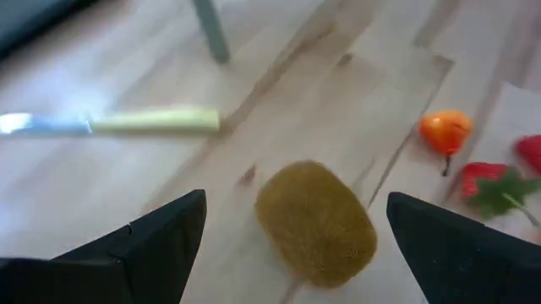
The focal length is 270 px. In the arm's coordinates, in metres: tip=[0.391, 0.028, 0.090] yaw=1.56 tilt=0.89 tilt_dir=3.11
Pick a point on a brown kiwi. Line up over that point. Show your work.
Brown kiwi: at (315, 221)
Going straight down, the gripper lands at: (290, 227)
Error right in the picture ≈ 0.013 m
Error up in the picture ≈ 0.002 m
Picture right, in the arm's axes = (cos(yaw), sin(yaw)) = (cos(1.56), sin(1.56)) = (0.011, 1.000)
Picture up, in the arm's axes = (-sin(yaw), cos(yaw)) = (-1.000, 0.011)
Move = error right * picture right + error up * picture up = 0.013 * (0.011, 1.000) + 0.002 * (-1.000, 0.011) = (-0.002, 0.013) m
Goal = tip + move = (0.391, 0.028) + (-0.002, 0.013) = (0.389, 0.041) m
Distance to move = sqrt((-0.002)^2 + 0.013^2) = 0.013 m
Lined up before moving (within 0.02 m)? 0.013 < 0.02, so yes
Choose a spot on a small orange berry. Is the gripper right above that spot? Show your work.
Small orange berry: at (446, 131)
Going straight down, the gripper lands at: (290, 227)
Error right in the picture ≈ 0.112 m
Error up in the picture ≈ 0.072 m
Picture right, in the arm's axes = (cos(yaw), sin(yaw)) = (cos(1.56), sin(1.56)) = (0.011, 1.000)
Picture up, in the arm's axes = (-sin(yaw), cos(yaw)) = (-1.000, 0.011)
Move = error right * picture right + error up * picture up = 0.112 * (0.011, 1.000) + 0.072 * (-1.000, 0.011) = (-0.071, 0.113) m
Goal = tip + move = (0.391, 0.028) + (-0.071, 0.113) = (0.320, 0.141) m
Distance to move = sqrt((-0.071)^2 + 0.113^2) = 0.133 m
Lined up (within 0.02 m)? 0.133 >= 0.02, so no
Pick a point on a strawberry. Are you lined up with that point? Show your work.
Strawberry: at (484, 181)
Going straight down, the gripper lands at: (290, 227)
Error right in the picture ≈ 0.124 m
Error up in the picture ≈ 0.033 m
Picture right, in the arm's axes = (cos(yaw), sin(yaw)) = (cos(1.56), sin(1.56)) = (0.011, 1.000)
Picture up, in the arm's axes = (-sin(yaw), cos(yaw)) = (-1.000, 0.011)
Move = error right * picture right + error up * picture up = 0.124 * (0.011, 1.000) + 0.033 * (-1.000, 0.011) = (-0.032, 0.124) m
Goal = tip + move = (0.391, 0.028) + (-0.032, 0.124) = (0.359, 0.152) m
Distance to move = sqrt((-0.032)^2 + 0.124^2) = 0.128 m
Lined up (within 0.02 m)? 0.128 >= 0.02, so no
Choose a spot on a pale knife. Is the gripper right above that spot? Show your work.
Pale knife: at (114, 124)
Going straight down, the gripper lands at: (290, 227)
Error right in the picture ≈ -0.138 m
Error up in the picture ≈ 0.096 m
Picture right, in the arm's axes = (cos(yaw), sin(yaw)) = (cos(1.56), sin(1.56)) = (0.011, 1.000)
Picture up, in the arm's axes = (-sin(yaw), cos(yaw)) = (-1.000, 0.011)
Move = error right * picture right + error up * picture up = -0.138 * (0.011, 1.000) + 0.096 * (-1.000, 0.011) = (-0.098, -0.137) m
Goal = tip + move = (0.391, 0.028) + (-0.098, -0.137) = (0.293, -0.109) m
Distance to move = sqrt((-0.098)^2 + (-0.137)^2) = 0.168 m
Lined up (within 0.02 m)? 0.168 >= 0.02, so no
